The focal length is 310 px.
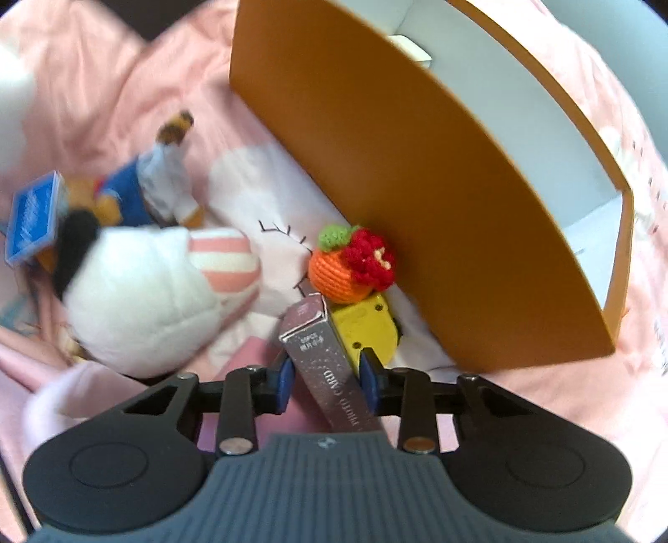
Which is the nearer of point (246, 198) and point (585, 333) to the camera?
point (585, 333)

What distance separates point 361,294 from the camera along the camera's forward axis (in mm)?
185

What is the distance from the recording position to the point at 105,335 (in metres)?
0.117

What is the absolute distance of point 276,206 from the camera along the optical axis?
0.692ft

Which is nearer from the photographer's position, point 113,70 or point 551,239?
point 551,239

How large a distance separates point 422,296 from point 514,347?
6.7 centimetres

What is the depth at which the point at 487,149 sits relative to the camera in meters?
0.102

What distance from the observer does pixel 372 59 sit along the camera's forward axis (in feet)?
0.376

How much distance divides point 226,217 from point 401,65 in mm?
141

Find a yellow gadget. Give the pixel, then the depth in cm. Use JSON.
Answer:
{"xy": [368, 330], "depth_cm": 19.7}

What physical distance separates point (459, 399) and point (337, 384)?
5.4 centimetres

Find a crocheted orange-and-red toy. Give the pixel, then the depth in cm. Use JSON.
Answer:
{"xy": [355, 267], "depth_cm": 17.4}

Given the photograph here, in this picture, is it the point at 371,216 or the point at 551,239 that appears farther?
the point at 371,216

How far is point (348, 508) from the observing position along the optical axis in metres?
0.041

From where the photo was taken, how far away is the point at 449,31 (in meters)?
0.231

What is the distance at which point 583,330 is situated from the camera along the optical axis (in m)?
0.105

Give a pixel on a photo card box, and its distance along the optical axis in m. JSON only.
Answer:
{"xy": [322, 359], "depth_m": 0.119}

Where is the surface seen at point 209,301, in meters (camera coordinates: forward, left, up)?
(0.145, 0.059, -0.009)

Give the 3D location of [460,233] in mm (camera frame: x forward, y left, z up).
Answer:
(138, -62, 23)

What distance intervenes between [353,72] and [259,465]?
0.519 feet

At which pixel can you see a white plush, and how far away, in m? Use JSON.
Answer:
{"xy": [142, 293], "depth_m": 0.123}

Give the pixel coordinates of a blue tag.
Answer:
[34, 222]
